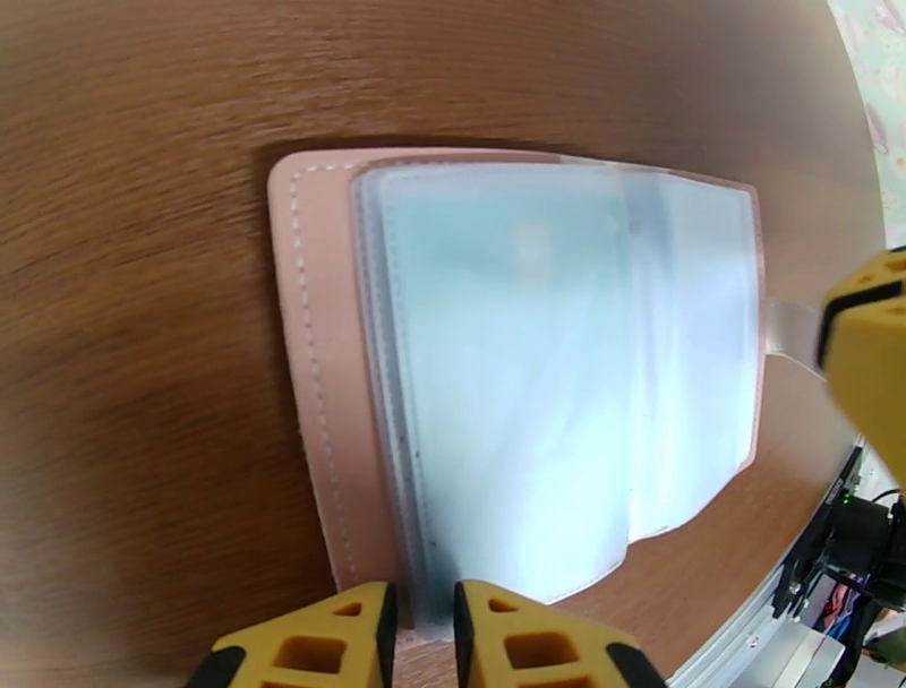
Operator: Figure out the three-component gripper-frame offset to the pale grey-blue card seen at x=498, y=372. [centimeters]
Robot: 1.0 cm to the right, 4.2 cm up and 1.8 cm forward, relative to the hand.
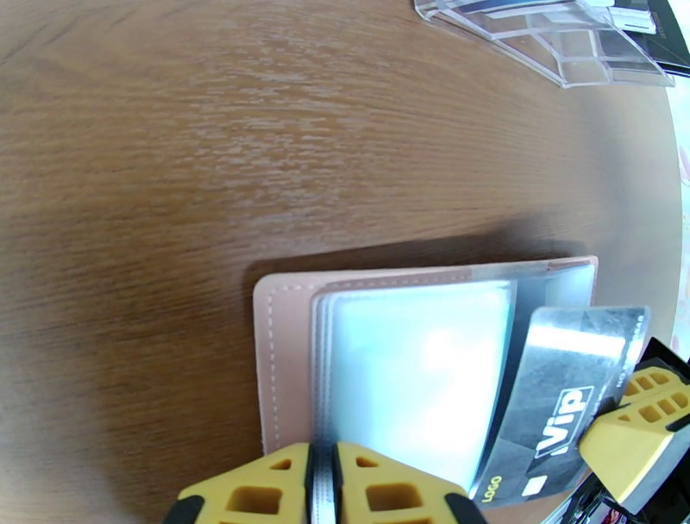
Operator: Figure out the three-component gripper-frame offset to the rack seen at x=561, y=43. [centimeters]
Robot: 11.4 cm to the right, 13.0 cm up and 10.2 cm forward, relative to the hand.
